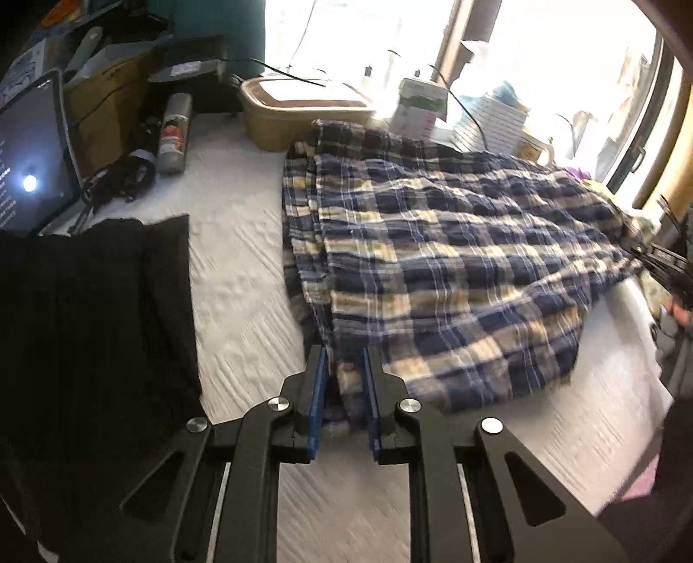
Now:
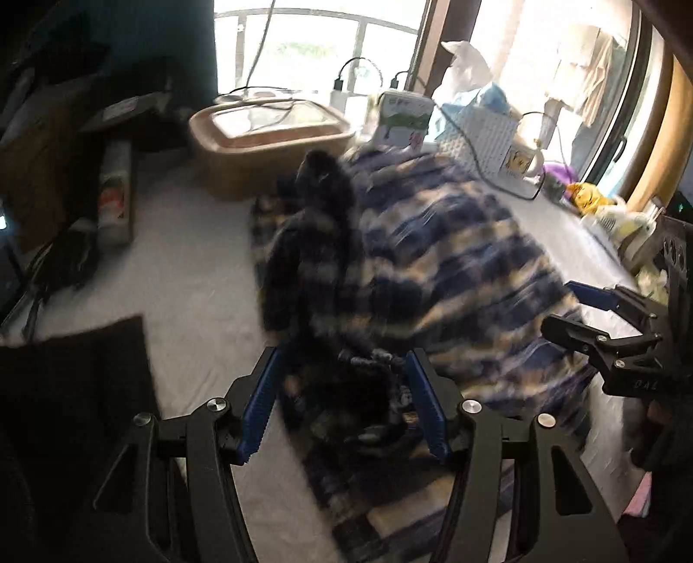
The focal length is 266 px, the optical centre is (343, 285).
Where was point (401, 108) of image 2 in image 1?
[418, 92]
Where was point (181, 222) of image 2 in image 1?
[228, 161]
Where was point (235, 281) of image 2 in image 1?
[269, 200]
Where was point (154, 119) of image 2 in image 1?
[213, 81]
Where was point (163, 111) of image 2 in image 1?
[221, 75]
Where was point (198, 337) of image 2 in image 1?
[234, 231]
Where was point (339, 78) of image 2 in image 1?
[369, 66]
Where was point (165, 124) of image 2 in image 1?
[222, 87]
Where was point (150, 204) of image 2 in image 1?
[200, 148]
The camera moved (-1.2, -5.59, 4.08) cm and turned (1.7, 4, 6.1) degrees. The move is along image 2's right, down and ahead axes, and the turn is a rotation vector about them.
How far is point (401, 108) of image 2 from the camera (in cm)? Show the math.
Same point in image 1: (418, 92)
Lens distortion: too large to triangulate
Depth by eye ≈ 22.3 cm
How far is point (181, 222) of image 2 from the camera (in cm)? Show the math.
Same point in image 1: (228, 161)
Lens distortion: too large to triangulate
Depth by eye ≈ 19.4 cm
